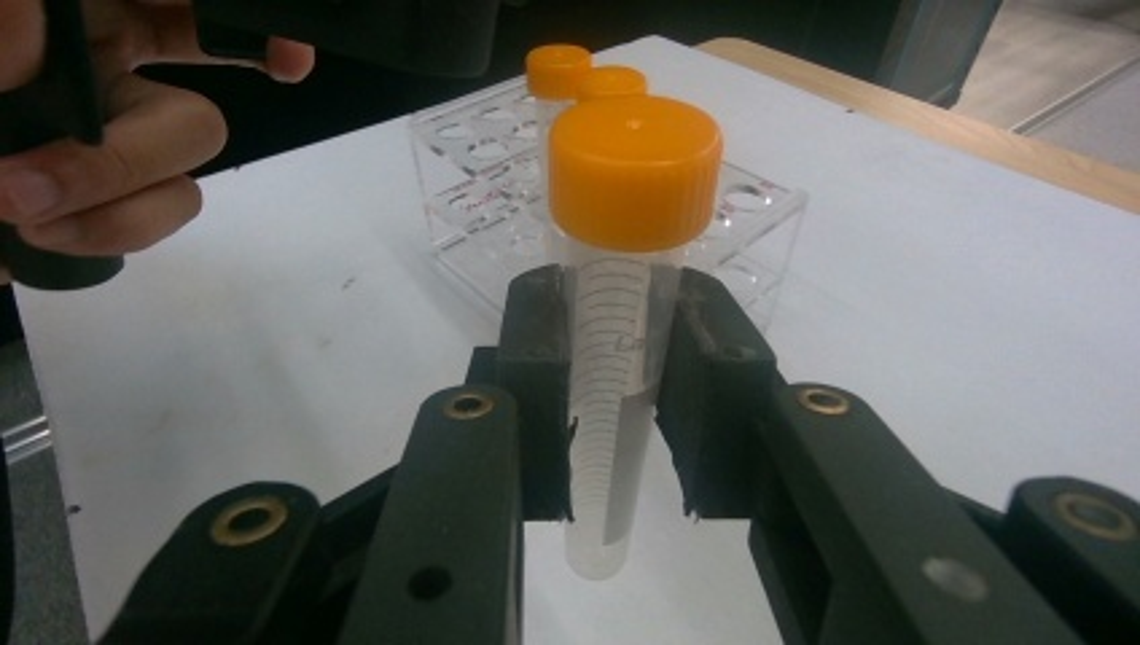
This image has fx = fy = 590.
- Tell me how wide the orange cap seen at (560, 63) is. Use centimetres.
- 1.9cm, roughly.
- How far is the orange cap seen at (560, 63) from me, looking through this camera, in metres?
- About 0.180m from the camera.
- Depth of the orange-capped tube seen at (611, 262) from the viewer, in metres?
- Around 0.070m.
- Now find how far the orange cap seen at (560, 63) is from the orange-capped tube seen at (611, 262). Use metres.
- I get 0.132m.
